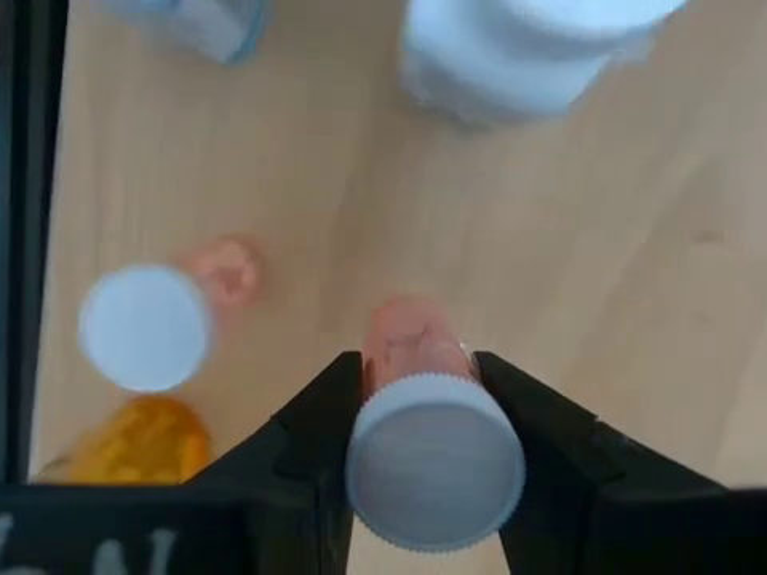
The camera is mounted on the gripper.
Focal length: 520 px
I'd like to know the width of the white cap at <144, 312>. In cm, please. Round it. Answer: 3 centimeters
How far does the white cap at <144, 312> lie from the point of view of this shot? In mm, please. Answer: 104 millimeters
